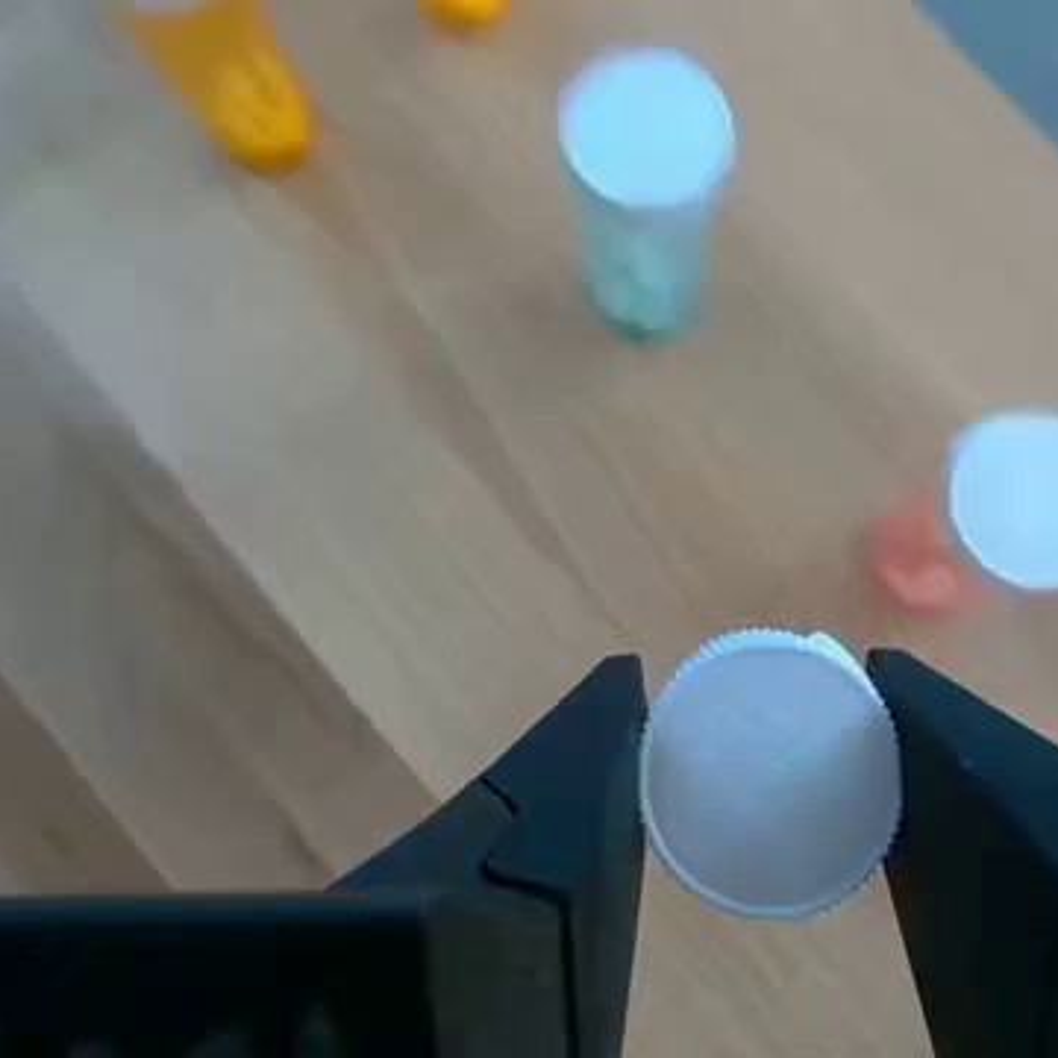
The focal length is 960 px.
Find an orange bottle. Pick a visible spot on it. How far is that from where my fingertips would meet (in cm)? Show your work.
Where the fingertips would meet: pixel (765, 695), depth ≈ 10.9 cm
Orange bottle: pixel (257, 133), depth ≈ 20.0 cm
Forward = object depth - fingertip depth = 20.0 - 10.9 = 9.1 cm
Right of the fingertips ≈ -9.8 cm
Down from the fingertips ≈ -10.3 cm
Distance = sqrt(forward^2 + right^2 + down^2) = sqrt(9.1^2 + (-9.8)^2 + (-10.3)^2) = 16.9 cm
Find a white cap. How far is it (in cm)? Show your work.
Pixel: (765, 750)
Edge pixels: (771, 630), (771, 915)
Size in pixels = 915 - 630 = 285 px
Real size ≈ 2.6 cm
Depth = focal length * real size / size in pixels = 960 * 2.6 / 285 = 8.8 cm
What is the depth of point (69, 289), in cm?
20.2
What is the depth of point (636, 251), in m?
0.164
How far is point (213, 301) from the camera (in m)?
0.203
